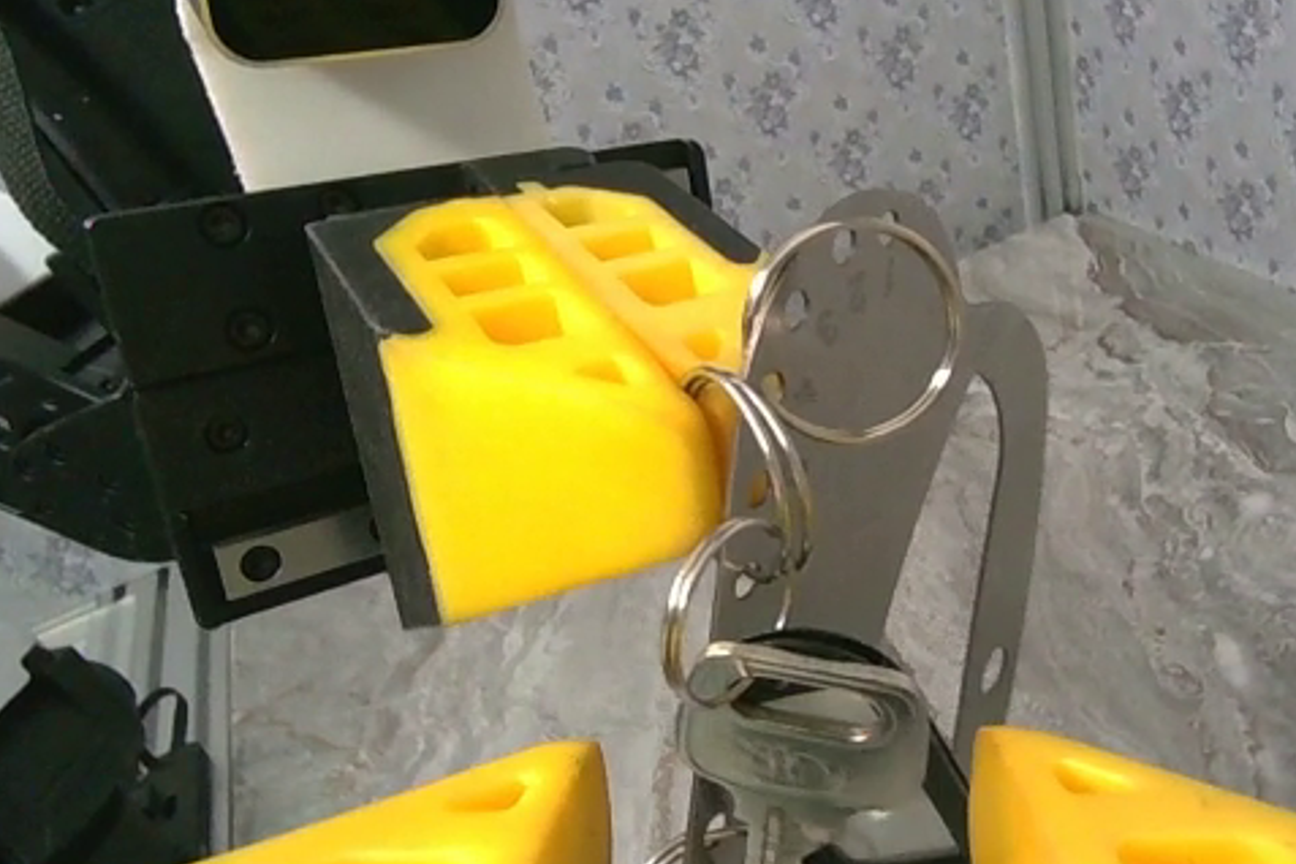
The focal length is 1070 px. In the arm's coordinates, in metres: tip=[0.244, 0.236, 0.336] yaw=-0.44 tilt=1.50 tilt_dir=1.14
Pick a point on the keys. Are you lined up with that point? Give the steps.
Keys: pixel (781, 778)
Going straight down, the gripper lands: below the image
Error right in the image ≈ -0.004 m
Error up in the image ≈ 0.016 m
Image right, in the arm's axes = (cos(yaw), sin(yaw)) = (cos(-0.44), sin(-0.44)) = (0.905, -0.426)
Image up, in the arm's axes = (-sin(yaw), cos(yaw)) = (0.426, 0.905)
Move = error right * image right + error up * image up = -0.004 * (0.905, -0.426) + 0.016 * (0.426, 0.905) = (0.003, 0.016) m
New position = tip + move = (0.244, 0.236) + (0.003, 0.016) = (0.247, 0.252) m
Length of the move = sqrt(0.003^2 + 0.016^2) = 0.016 m
Lined up (within 0.02 m)? 0.016 < 0.02, so yes
